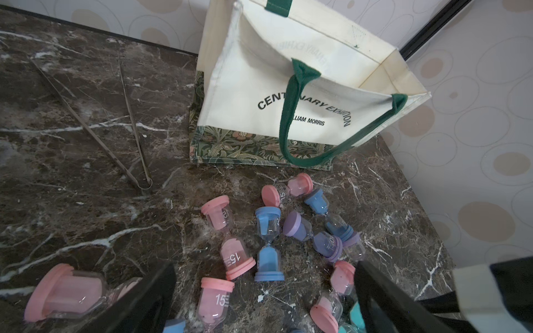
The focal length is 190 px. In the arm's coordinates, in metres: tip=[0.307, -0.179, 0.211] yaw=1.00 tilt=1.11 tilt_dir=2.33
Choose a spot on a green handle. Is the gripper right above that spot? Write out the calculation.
Green handle: at (306, 74)
Spot straight below the gripper: (202, 286)
Gap right in the image ≈ 0.038 m
Gap up in the image ≈ 0.161 m
Image right, in the arm's axes = (cos(yaw), sin(yaw)) = (cos(1.00), sin(1.00)) = (0.540, 0.841)
Image up, in the arm's axes = (-sin(yaw), cos(yaw)) = (-0.841, 0.540)
Move = gap right × image right + gap up × image up = 0.038 × (0.540, 0.841) + 0.161 × (-0.841, 0.540) = (-0.115, 0.119) m
New position = tip + move = (0.307, -0.179) + (-0.115, 0.119) = (0.192, -0.060) m
Distance to move = √((-0.115)² + 0.119²) = 0.165 m
Lined up (within 0.02 m)? 0.165 ≥ 0.02, so no
